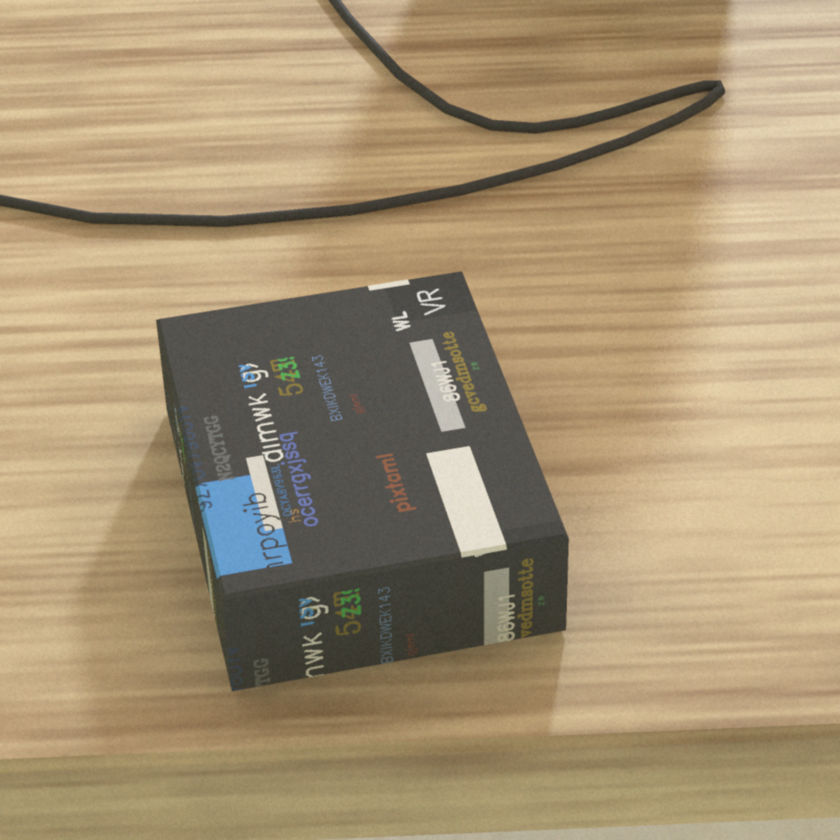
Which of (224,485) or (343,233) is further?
(343,233)

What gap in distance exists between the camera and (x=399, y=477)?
0.511 m

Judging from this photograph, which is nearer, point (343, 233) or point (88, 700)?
point (88, 700)

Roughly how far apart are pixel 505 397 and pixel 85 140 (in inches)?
7.29

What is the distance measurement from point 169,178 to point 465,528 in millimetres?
187

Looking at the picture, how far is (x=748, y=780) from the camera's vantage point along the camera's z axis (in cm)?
50.3

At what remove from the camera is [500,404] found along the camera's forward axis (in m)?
0.528

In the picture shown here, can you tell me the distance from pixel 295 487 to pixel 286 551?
0.76 inches

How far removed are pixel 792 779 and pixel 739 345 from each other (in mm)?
126

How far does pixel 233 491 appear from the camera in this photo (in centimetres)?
50.9

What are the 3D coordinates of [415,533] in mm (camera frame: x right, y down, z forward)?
(-1, 24, 498)

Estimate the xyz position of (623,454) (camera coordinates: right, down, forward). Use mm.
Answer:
(48, 8, 559)

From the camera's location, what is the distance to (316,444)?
51.9cm

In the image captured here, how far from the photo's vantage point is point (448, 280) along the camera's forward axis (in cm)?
56.2

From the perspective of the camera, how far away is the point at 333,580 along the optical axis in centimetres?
48.9

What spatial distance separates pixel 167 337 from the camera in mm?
548

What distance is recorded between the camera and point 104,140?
659 millimetres

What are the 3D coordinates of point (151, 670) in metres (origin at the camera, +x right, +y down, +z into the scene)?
(-0.057, 0.053, 0.510)

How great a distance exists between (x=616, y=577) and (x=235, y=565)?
0.089 m

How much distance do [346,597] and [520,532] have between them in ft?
0.127
